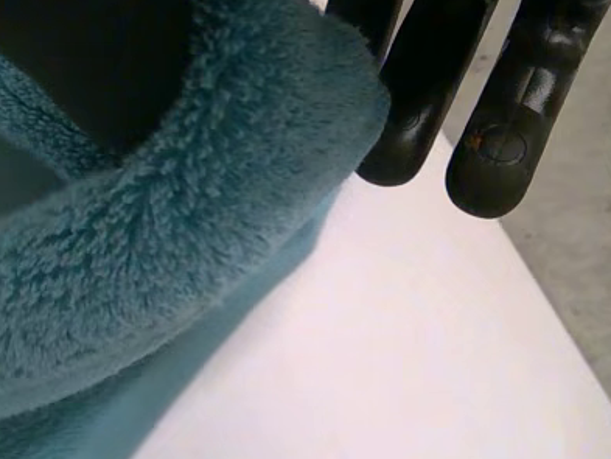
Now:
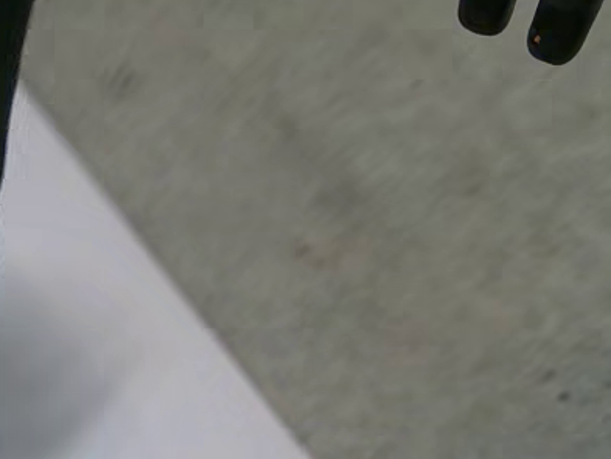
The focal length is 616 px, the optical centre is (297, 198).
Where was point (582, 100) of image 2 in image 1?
out of view
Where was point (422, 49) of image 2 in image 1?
out of view
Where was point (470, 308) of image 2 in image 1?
out of view
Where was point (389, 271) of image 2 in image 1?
out of view
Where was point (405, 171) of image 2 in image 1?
out of view
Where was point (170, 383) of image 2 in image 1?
[504, 296]
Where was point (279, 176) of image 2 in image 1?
[602, 144]
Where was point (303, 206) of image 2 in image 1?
out of view
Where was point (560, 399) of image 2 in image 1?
out of view
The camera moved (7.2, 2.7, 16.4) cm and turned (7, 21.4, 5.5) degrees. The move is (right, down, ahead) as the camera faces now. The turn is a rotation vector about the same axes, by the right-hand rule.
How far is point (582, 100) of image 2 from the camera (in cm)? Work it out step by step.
Match in image 1: out of view, so can't triangulate
Depth ≈ 47.9 cm
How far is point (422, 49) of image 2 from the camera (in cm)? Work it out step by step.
Match in image 1: out of view, so can't triangulate
Depth ≈ 48.3 cm
